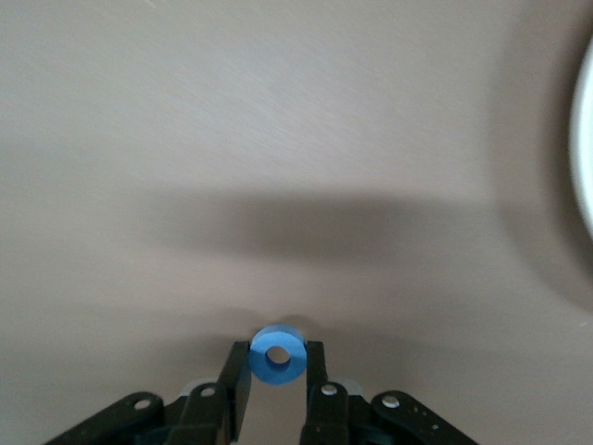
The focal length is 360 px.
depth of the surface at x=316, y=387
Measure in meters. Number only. 0.120
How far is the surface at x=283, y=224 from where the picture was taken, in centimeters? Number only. 16.9
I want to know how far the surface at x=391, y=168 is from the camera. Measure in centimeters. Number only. 16.4
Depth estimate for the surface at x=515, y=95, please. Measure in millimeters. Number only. 158
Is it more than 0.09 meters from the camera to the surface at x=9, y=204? yes
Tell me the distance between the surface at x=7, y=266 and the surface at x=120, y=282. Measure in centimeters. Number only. 5.5
